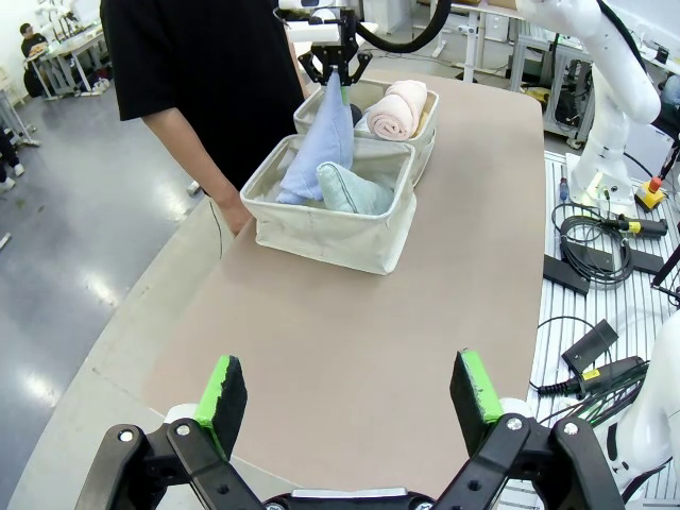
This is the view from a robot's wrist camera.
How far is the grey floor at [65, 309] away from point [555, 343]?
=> approx. 236 centimeters
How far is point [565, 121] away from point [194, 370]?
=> approx. 277 centimeters
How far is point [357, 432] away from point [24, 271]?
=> approx. 275 centimeters
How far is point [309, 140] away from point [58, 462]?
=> approx. 181 centimeters
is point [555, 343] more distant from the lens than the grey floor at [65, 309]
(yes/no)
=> no
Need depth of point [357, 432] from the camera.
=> approx. 52 centimeters
